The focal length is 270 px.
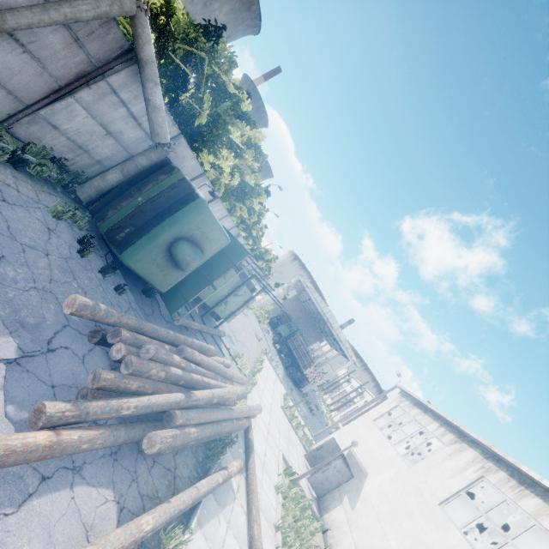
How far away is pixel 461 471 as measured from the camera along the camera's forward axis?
11328 millimetres

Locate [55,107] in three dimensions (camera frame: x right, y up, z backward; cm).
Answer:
(-545, 415, -682)

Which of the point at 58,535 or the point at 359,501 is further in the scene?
the point at 359,501

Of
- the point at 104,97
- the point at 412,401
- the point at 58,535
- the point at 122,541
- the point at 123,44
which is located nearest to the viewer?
the point at 58,535

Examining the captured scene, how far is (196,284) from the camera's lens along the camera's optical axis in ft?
30.6

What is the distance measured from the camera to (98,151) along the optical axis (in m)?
8.59

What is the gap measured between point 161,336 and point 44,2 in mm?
6980

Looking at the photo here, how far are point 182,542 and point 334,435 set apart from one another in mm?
17450

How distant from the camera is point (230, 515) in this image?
21.9 ft

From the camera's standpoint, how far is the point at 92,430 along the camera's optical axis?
160 inches

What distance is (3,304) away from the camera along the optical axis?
4164mm

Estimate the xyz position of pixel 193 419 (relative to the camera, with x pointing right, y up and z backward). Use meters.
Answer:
(-1.78, -3.17, -6.02)

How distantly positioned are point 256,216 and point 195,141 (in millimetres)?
37517

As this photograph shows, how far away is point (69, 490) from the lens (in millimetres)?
3648

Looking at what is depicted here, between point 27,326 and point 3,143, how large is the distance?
4.72 metres

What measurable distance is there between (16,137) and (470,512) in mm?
30176

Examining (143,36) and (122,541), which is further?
(143,36)

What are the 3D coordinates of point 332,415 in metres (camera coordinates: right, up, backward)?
(14.32, -34.89, -67.88)

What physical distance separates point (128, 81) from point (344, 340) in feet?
113

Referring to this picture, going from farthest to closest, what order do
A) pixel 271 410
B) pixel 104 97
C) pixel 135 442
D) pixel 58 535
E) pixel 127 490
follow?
pixel 271 410
pixel 104 97
pixel 135 442
pixel 127 490
pixel 58 535

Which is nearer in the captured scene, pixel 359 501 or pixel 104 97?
pixel 104 97

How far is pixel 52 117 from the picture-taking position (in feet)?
23.0

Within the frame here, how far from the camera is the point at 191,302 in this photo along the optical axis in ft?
43.6
